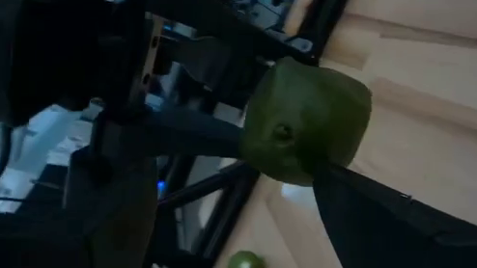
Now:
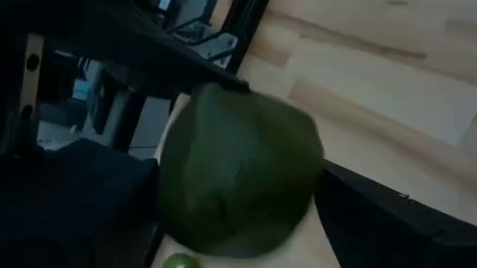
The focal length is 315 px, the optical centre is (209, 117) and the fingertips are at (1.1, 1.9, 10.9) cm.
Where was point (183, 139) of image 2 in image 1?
[266, 87]
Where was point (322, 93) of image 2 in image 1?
[404, 92]
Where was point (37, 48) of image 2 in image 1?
[157, 33]
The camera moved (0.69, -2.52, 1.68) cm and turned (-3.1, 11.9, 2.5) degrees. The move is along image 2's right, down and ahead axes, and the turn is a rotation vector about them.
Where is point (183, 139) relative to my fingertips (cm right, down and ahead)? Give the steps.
Match in image 1: (266, 87)
Lens distortion: small
Corrected for the turn = (266, 87) rotated by (3.1, -11.9, -2.5) degrees = (198, 69)
Disparity in y = 69 - 139 = -70 px
Pixels from centre = 69 - 117 = -48 px
Depth = (focal length × move down - pixels from centre × move ahead) / disparity = (315 × (-2.52) - (-48) × 1.68) / (-70) = (-793.8 - (-80.64)) / (-70) = -713.16 / (-70) = 10.2 cm
Right of the camera = (x - centre x) × depth / focal length = (183 - 209) × 10.2 / 315 = -0.8 cm
Down from the camera = (y - centre y) × depth / focal length = (139 - 117) × 10.2 / 315 = 0.7 cm
Offset = (right, down, depth) - fingertips = (-0.8, 0.7, 10.2) - (1.1, 1.9, 10.9) = (-1.9, -1.2, -0.7) cm
Is that point where the fingertips would close? maybe
